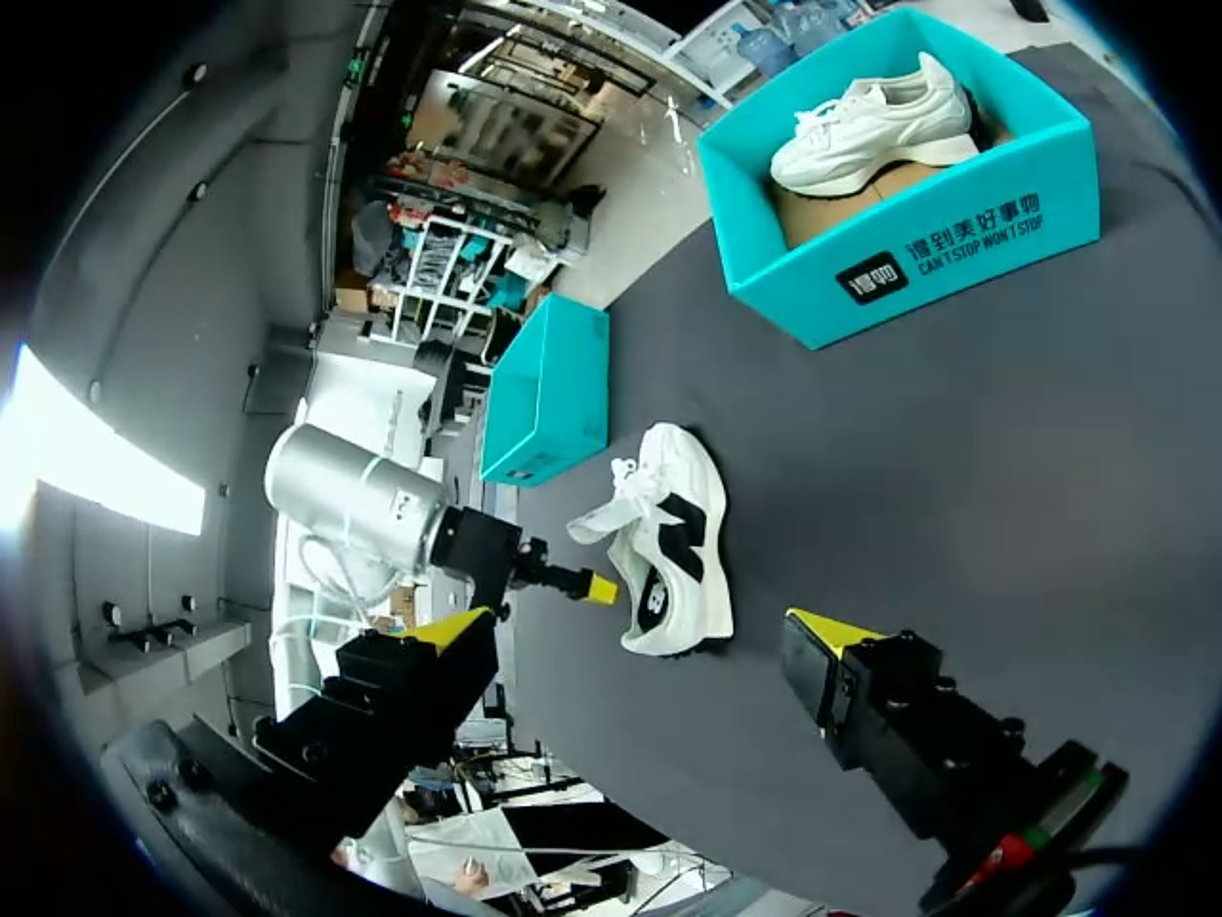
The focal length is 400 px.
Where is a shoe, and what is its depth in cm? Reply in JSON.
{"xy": [663, 514], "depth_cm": 43.8}
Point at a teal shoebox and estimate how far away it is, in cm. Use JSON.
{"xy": [867, 258], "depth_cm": 25.0}
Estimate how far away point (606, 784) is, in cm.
56.8
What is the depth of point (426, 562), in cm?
33.4
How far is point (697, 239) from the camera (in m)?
0.59
